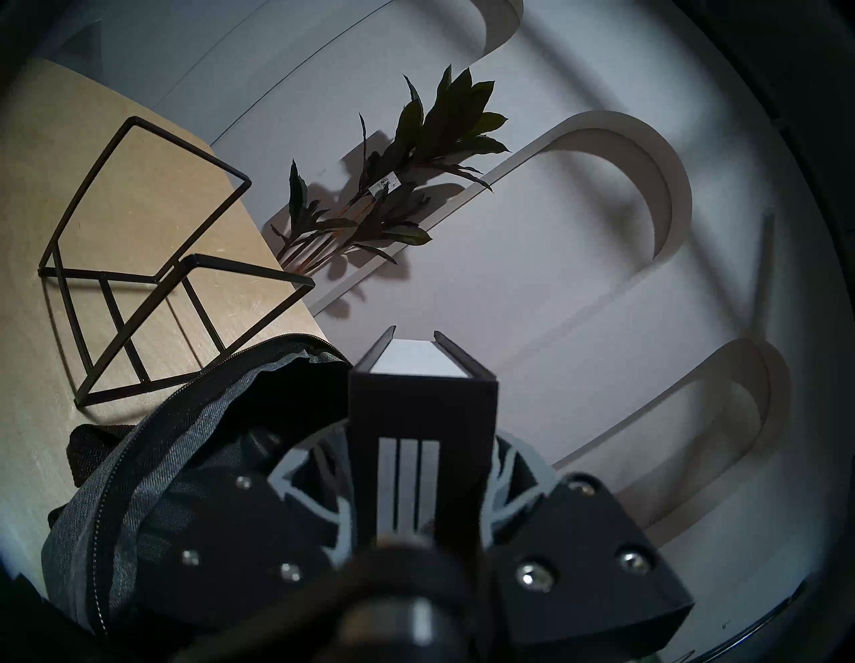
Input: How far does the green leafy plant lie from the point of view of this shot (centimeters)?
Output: around 139.4 cm
